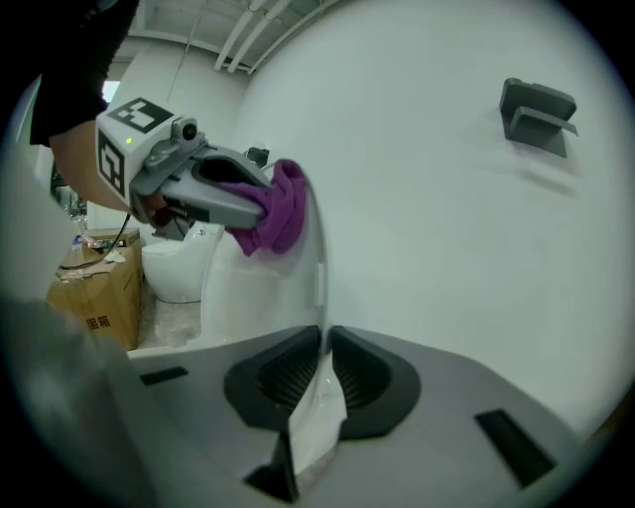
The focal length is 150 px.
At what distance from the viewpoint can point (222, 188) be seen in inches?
4.55

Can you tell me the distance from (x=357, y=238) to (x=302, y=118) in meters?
0.613

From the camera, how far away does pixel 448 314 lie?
0.847 feet

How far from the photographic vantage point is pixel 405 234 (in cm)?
32.3

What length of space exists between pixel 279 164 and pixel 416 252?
326 mm

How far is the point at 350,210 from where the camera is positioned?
420 mm

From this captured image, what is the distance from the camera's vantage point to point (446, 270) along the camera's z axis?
0.865ft

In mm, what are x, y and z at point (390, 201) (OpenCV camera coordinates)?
(172, -130, 341)

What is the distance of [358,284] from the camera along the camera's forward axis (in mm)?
413

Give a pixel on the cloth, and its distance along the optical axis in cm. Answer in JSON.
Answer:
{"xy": [278, 214], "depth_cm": 12.9}

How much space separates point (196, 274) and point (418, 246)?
133.3 cm

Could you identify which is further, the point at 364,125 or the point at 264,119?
the point at 264,119

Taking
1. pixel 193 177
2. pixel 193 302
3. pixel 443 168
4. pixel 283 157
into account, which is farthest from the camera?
pixel 193 302

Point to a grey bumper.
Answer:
(536, 115)

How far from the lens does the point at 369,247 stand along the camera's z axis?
0.387 metres

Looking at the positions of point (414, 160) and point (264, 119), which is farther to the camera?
point (264, 119)

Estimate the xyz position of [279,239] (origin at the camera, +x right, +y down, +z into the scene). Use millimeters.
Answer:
(-41, -14, 143)

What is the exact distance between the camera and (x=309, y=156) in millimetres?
519

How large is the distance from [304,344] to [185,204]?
0.150m
